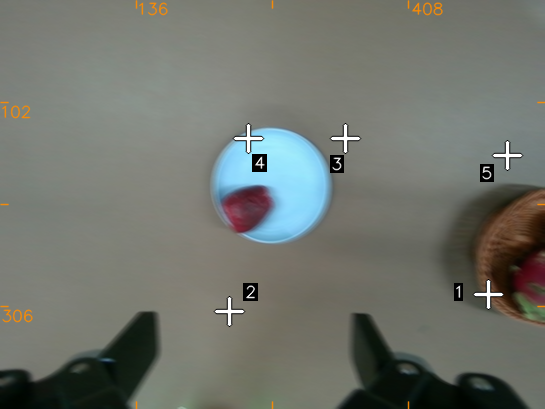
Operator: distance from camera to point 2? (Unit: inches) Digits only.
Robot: 25.5
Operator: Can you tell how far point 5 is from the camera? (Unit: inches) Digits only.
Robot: 22.9
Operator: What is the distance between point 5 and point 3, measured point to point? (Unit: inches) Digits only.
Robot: 11.5
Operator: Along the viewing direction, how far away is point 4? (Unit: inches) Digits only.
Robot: 22.3
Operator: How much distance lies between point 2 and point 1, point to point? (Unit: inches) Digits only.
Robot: 18.5
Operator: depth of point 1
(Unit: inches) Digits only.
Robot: 22.3
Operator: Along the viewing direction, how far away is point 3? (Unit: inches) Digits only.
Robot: 22.8
